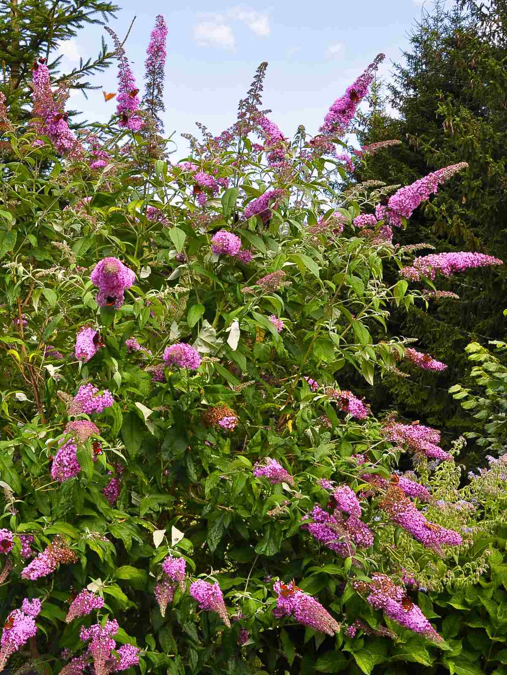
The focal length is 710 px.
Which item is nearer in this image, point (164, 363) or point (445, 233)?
point (164, 363)

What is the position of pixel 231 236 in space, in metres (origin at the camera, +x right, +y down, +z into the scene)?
(-0.09, -0.40, 2.80)

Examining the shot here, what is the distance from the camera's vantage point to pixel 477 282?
10406 millimetres

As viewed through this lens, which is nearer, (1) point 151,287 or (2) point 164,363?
(2) point 164,363

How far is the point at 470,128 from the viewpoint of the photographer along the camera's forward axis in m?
9.66

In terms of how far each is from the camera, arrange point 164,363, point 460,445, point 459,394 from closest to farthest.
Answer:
point 164,363
point 460,445
point 459,394

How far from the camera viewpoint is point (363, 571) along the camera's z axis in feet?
10.2

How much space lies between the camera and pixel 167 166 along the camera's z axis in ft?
10.4

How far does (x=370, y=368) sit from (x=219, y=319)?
737 millimetres

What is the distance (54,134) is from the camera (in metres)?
3.27

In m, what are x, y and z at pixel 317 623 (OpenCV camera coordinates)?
(0.23, 1.04, 2.56)

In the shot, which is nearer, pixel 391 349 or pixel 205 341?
pixel 205 341

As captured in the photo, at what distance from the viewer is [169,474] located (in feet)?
9.48

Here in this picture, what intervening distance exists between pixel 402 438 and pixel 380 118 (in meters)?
12.2

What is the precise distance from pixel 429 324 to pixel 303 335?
7.89 metres

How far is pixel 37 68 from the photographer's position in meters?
3.37

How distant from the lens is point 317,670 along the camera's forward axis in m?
3.27

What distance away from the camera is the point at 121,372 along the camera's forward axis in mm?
2656

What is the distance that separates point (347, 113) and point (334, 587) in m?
2.24

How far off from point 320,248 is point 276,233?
306 millimetres

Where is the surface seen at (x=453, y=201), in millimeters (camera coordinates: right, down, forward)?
(3150, -2134, 11086)

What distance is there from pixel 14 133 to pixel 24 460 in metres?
1.70

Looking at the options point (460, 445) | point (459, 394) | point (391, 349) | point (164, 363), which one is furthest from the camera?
point (459, 394)
